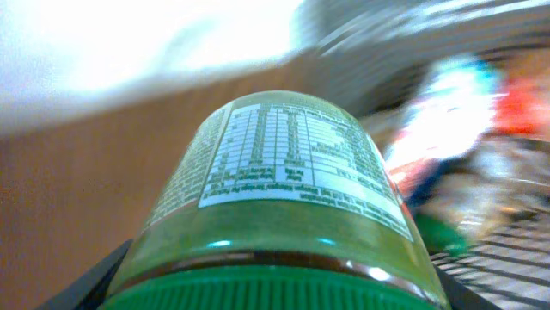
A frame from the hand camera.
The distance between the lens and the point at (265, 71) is 50.9 centimetres.
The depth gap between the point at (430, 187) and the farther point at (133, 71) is 11.0 centimetres.
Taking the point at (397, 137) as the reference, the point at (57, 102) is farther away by 10.8 centimetres.
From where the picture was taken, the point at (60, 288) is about 40.0 centimetres away.
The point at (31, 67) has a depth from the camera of 40.8 centimetres.
